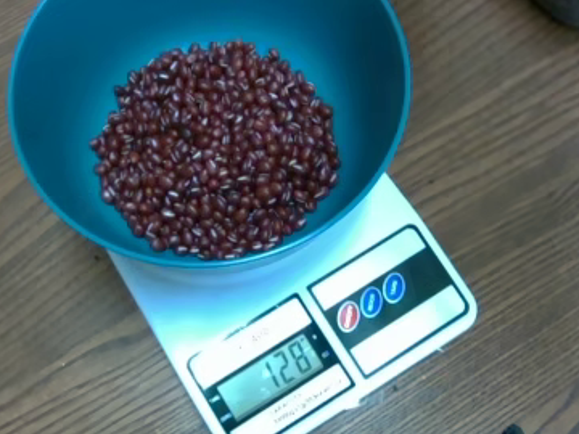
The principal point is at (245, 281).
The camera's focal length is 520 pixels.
Tell me the x, y and z of the display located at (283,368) as seen from the camera, in cm, with x right, y forward, z up.
(2.0, 26.5, -4.4)
